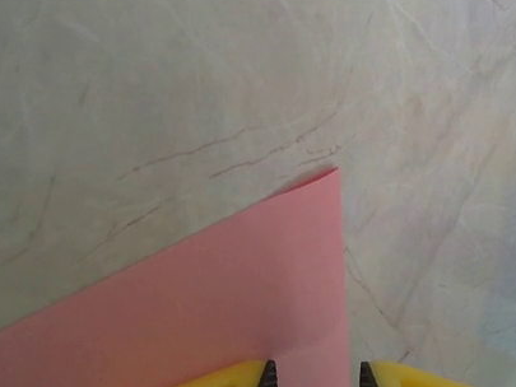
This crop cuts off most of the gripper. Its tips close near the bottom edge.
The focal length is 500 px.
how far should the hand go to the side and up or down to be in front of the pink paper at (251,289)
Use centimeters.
Left 1.2 cm, then up 2.0 cm
